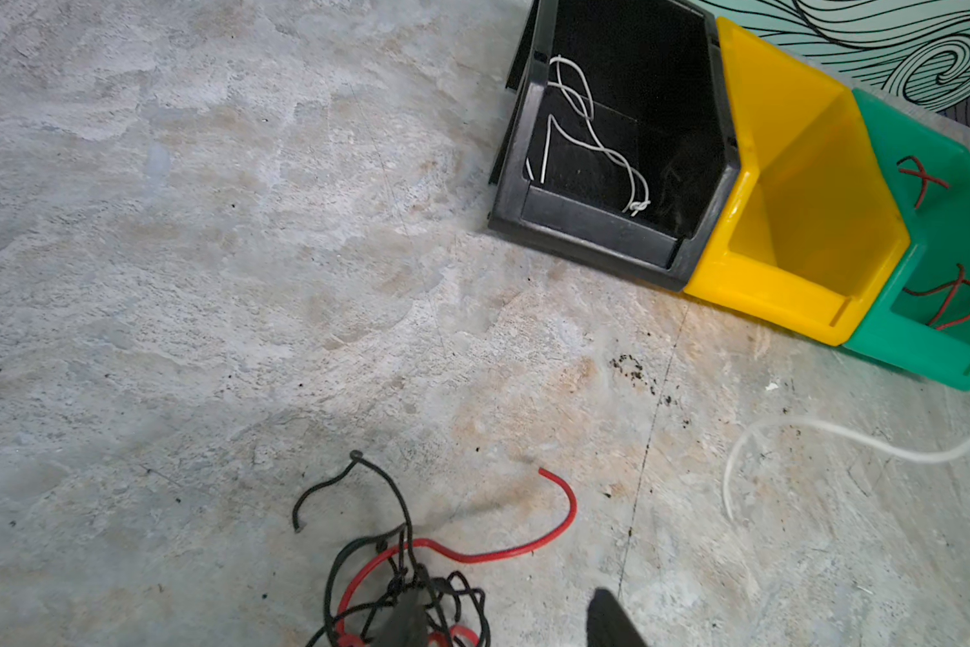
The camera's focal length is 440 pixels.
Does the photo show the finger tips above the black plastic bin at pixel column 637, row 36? No.
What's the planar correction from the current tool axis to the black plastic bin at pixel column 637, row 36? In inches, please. Right: 3.8 inches and up: 5.5 inches.
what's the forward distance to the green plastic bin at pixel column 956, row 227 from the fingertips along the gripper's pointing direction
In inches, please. ~10.7 inches.
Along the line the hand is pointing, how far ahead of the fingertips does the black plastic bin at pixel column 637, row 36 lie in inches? ~11.7 inches.
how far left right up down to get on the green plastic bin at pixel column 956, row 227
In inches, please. Right: 13.7 inches and up: 0.9 inches.
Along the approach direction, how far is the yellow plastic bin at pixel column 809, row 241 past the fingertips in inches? ~9.8 inches.
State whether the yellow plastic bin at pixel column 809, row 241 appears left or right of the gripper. Right.
